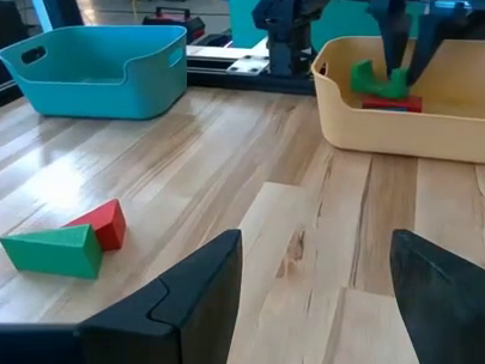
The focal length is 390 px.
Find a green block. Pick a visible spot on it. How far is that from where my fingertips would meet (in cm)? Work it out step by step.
Where the fingertips would meet: pixel (320, 249), depth: about 11.0 cm
Green block: pixel (60, 252), depth: about 25.7 cm
Forward = object depth - fingertip depth = 25.7 - 11.0 = 14.7 cm
Right of the fingertips: about -15.9 cm
Down from the fingertips: about 2.8 cm
Straight-line distance = sqrt(forward^2 + right^2 + down^2) = sqrt(14.7^2 + (-15.9)^2 + 2.8^2) = 21.8 cm
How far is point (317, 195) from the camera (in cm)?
33.5
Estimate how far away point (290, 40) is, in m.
0.491
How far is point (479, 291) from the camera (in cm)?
7.0
